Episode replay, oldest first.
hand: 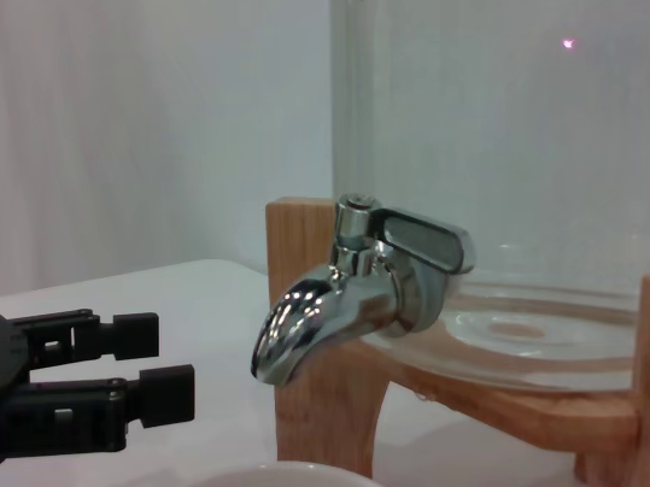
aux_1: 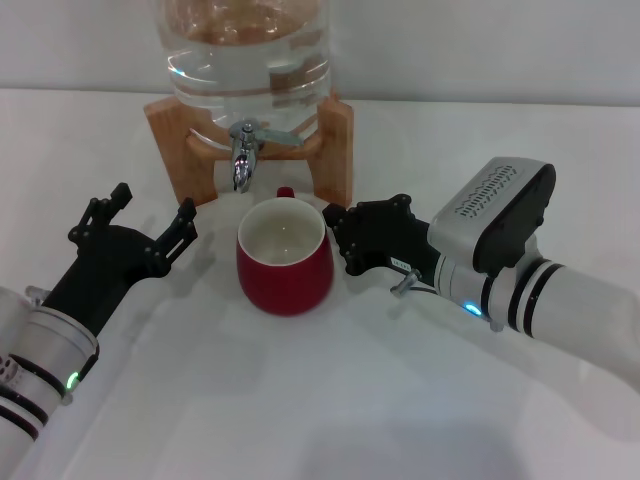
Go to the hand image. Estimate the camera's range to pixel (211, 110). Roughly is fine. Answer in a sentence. I'd say 71 cm.
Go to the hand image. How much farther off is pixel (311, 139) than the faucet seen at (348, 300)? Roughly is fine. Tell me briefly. 39 cm behind.
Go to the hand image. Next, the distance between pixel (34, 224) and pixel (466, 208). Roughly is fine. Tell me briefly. Roughly 105 cm.
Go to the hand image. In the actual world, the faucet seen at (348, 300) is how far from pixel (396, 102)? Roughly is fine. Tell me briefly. Straight line: 6 cm.
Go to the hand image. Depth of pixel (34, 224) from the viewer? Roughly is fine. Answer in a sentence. The depth is 115 cm.
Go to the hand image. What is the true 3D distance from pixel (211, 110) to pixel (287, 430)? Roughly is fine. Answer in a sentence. I get 45 cm.
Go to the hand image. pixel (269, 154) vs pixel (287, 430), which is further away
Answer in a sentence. It would be pixel (269, 154).
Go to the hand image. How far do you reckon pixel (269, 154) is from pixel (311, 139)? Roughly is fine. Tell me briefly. Approximately 6 cm.
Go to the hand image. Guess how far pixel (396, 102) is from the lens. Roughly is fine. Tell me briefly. 23 cm or so.
